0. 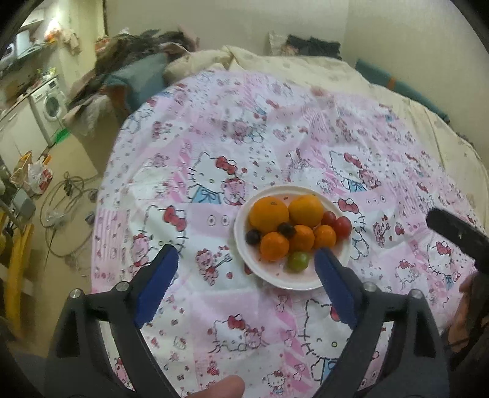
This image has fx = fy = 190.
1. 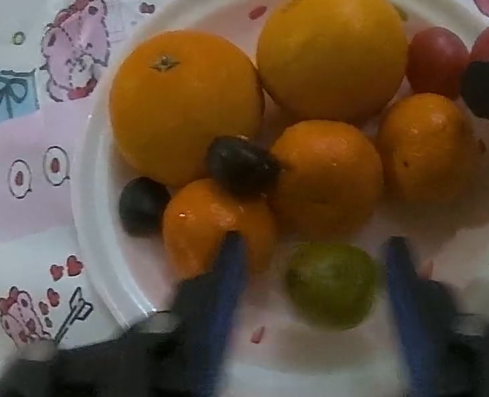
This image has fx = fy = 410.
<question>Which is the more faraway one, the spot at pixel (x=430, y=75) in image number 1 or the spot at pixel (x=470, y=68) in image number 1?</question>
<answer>the spot at pixel (x=430, y=75) in image number 1</answer>
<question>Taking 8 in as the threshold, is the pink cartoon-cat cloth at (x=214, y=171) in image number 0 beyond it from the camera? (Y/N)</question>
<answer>Y</answer>
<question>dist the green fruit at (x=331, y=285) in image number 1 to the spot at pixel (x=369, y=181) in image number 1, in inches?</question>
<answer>1.5 in</answer>
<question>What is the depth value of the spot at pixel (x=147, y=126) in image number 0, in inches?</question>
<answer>15.0 in</answer>
